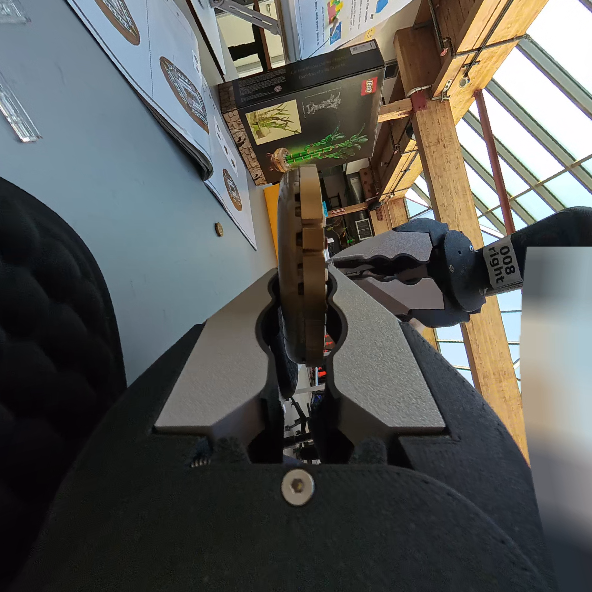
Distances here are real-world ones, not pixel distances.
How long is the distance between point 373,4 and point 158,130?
520mm

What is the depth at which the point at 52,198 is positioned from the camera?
4.76 inches

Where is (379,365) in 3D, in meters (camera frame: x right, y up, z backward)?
(0.024, -0.020, -0.078)

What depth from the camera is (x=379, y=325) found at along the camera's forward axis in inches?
3.63

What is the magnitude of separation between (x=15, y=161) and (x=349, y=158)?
0.578m

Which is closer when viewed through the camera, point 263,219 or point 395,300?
point 395,300

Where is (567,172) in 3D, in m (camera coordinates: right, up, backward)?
(4.589, 2.086, -4.505)

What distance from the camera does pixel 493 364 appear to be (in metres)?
4.298

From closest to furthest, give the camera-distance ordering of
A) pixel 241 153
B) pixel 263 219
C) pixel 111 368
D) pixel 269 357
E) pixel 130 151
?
pixel 269 357
pixel 111 368
pixel 130 151
pixel 241 153
pixel 263 219

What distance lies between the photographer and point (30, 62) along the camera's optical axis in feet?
0.405

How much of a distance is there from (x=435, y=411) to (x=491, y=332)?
208.71 inches

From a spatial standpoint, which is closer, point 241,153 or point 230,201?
point 230,201

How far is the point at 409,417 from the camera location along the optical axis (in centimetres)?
6.5

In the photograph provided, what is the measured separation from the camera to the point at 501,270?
230 millimetres

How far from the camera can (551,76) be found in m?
3.723

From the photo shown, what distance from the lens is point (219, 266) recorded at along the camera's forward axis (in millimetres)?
300

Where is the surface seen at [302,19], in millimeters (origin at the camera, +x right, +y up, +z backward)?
(11, 439, -438)

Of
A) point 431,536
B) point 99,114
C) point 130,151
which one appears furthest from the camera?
point 130,151

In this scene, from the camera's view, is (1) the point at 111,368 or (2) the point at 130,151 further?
(2) the point at 130,151

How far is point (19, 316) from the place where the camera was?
3.23 inches

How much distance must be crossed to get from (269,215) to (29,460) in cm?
68.5

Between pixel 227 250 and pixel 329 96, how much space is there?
0.319 m

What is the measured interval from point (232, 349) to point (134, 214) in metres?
0.136
